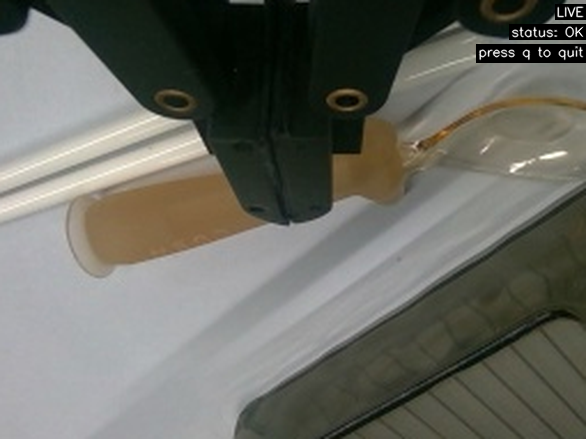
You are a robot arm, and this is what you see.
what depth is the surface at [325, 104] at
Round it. Around 3 inches
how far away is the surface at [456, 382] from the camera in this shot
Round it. Around 4 inches
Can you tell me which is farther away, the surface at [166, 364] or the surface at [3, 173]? The surface at [166, 364]
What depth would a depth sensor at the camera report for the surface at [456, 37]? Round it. Around 4 inches
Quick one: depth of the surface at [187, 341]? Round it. Around 6 inches
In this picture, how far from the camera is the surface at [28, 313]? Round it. Around 6 inches
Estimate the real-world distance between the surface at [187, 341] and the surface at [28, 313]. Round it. Around 2 inches
